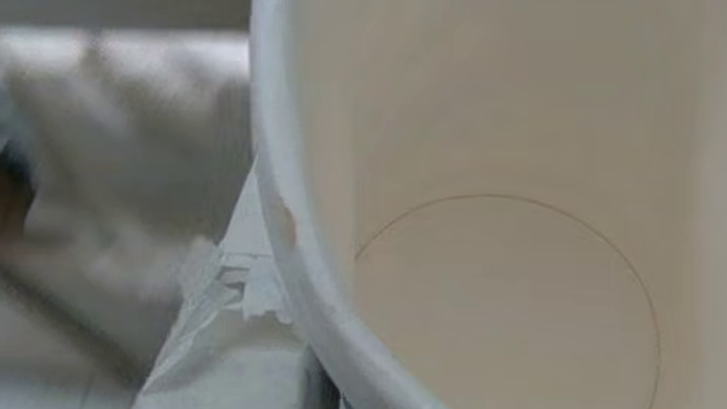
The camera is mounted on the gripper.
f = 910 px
### Point [115, 54]: less than 1000 millimeters from camera?
1) Yes
2) No
1

### Which is further into the scene, point [48, 325] or point [52, 374]?
1) point [48, 325]
2) point [52, 374]
2

### Would you say point [47, 191] sits under 2000 millimeters away from the camera?
1) Yes
2) No
1

### If I'm looking through this camera, how far away is point [35, 3]?
1) 4695 millimeters
2) 2283 millimeters
3) 540 millimeters
4) 1110 millimeters
3

### What's the camera depth reading for point [230, 110]?
1) 833 millimeters
2) 463 millimeters
1

### Could you estimate how far point [146, 85] is from the camera?
1) 4133 millimeters
2) 855 millimeters
3) 9084 millimeters
4) 1880 millimeters
2

### What's the as-the-crow-flies distance from point [115, 54] to point [35, 3]?
1) 868 millimeters
2) 525 millimeters
3) 318 millimeters
3

### Judging from the image, how far is point [47, 191] from point [52, 374]?
1) 991 millimeters
2) 507 millimeters
2

